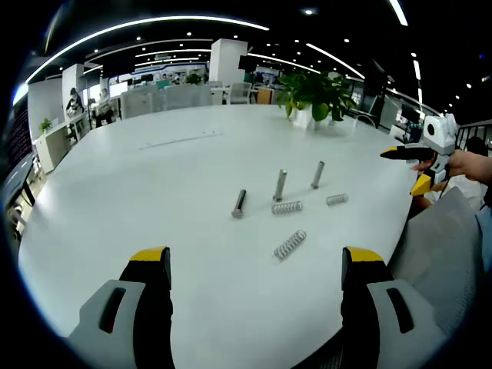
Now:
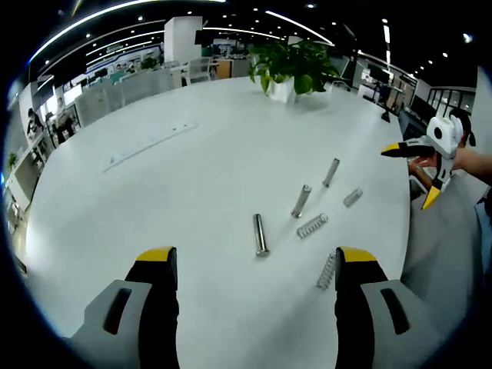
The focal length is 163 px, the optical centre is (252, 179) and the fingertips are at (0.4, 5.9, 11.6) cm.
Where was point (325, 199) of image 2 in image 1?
[309, 195]
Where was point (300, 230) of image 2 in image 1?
[275, 208]
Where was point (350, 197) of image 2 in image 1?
[334, 198]
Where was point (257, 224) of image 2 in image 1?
[241, 195]
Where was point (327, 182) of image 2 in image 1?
[315, 184]
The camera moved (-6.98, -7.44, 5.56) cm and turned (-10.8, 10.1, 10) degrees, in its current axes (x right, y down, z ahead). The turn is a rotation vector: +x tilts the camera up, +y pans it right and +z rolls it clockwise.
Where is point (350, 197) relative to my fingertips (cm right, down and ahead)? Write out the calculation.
In image 1: (334, 198)
Lens distortion: too large to triangulate
Depth by eye ~ 24.8 cm
Right of the camera ~ 17.3 cm
Down from the camera ~ 3.1 cm
Offset = (right, down, depth) - fingertips = (17.3, 3.1, 24.8) - (0.4, 5.9, 11.6) = (16.9, -2.8, 13.2) cm
Is that point where the fingertips would close? no
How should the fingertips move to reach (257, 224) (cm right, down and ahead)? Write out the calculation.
In image 1: (241, 195)
Lens distortion: small
With the camera's turn undone = (241, 195) rotated by (10.8, -10.1, -10) degrees = (212, 169)
Shift in y = 169 - 224 = -55 px
Pixels from centre = 169 - 179 = -10 px
Depth = (focal length * move down - pixels from centre * move ahead) / shift = (163 * (-7.44) - (-10) * 5.56) / (-55) = (-1212.72 - (-55.6)) / (-55) = -1157.12 / (-55) = 21.0 cm
Right of the camera = (x - centre x) * depth / focal length = (257 - 252) * 21.0 / 163 = 0.6 cm
Down from the camera = (y - centre y) * depth / focal length = (224 - 179) * 21.0 / 163 = 5.8 cm
Offset = (right, down, depth) - fingertips = (0.6, 5.8, 21.0) - (0.4, 5.9, 11.6) = (0.2, -0.1, 9.4) cm
Is that point where the fingertips would close? no
